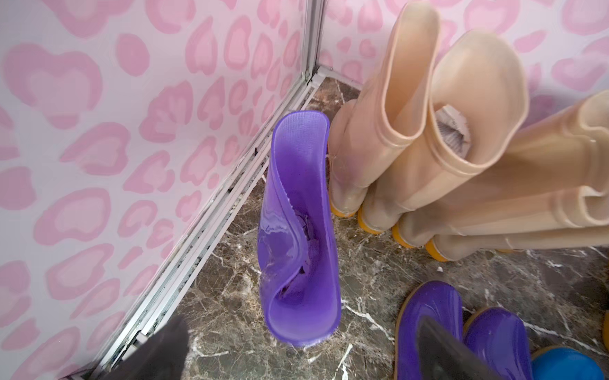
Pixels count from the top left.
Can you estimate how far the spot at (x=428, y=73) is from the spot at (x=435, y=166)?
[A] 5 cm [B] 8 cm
[B]
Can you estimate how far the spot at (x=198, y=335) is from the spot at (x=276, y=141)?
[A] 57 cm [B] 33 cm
[B]
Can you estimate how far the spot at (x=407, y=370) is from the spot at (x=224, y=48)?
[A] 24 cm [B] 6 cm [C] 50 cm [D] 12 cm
[C]
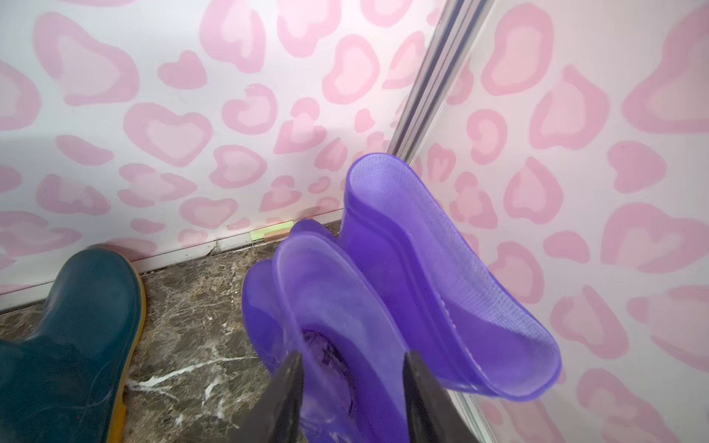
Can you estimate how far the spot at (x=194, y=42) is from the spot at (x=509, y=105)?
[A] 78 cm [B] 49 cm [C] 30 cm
[C]
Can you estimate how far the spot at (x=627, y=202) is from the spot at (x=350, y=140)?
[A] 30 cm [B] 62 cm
[A]
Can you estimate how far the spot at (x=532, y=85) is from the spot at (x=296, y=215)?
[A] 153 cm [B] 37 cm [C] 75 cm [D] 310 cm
[B]
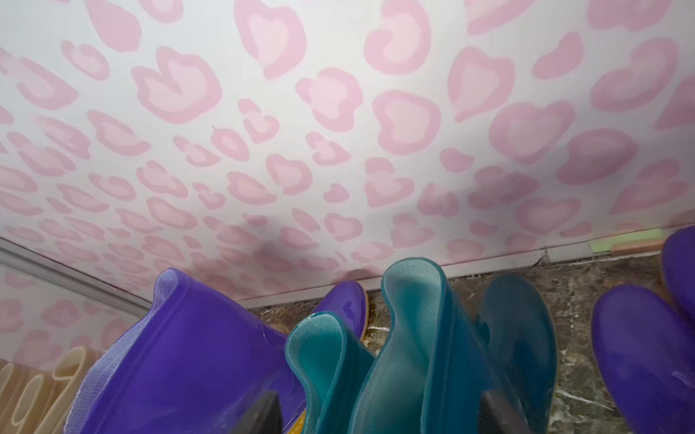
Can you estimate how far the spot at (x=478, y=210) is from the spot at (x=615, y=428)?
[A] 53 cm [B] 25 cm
[B]
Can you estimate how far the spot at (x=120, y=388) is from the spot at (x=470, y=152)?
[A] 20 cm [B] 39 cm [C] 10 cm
[B]
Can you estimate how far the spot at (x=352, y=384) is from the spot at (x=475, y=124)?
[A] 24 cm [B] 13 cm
[A]
